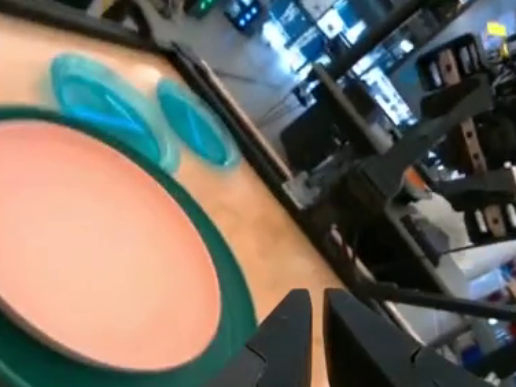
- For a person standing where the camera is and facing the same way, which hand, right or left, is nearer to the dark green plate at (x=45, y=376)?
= left
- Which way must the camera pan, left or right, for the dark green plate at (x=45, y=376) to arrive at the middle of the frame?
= left
